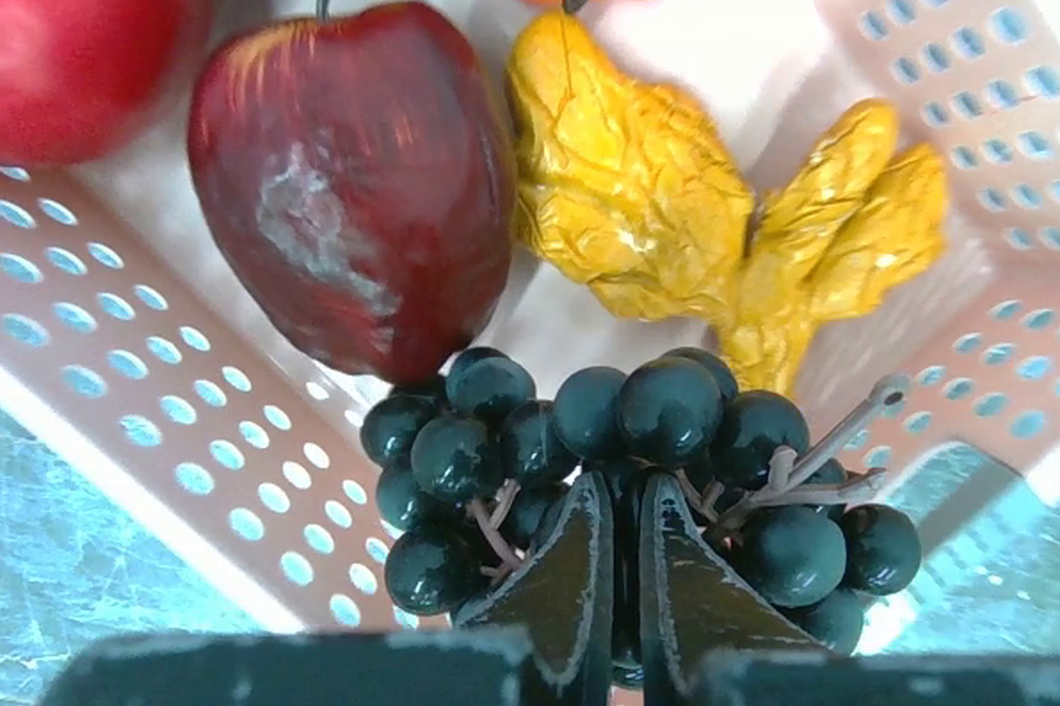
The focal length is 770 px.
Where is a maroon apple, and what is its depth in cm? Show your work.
Pixel: (349, 130)
Endpoints: (292, 20), (442, 362)
Apparent span = √((442 - 292)² + (362 - 20)²) = 373 px
Real span ≈ 7.7 cm
Depth = focal length · real span / apparent span = 770 · 7.7 / 373 = 15.9 cm
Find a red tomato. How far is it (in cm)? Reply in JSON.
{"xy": [29, 57], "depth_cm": 15.1}
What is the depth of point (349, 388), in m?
0.228
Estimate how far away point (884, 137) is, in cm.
20.2
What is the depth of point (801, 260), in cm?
21.7
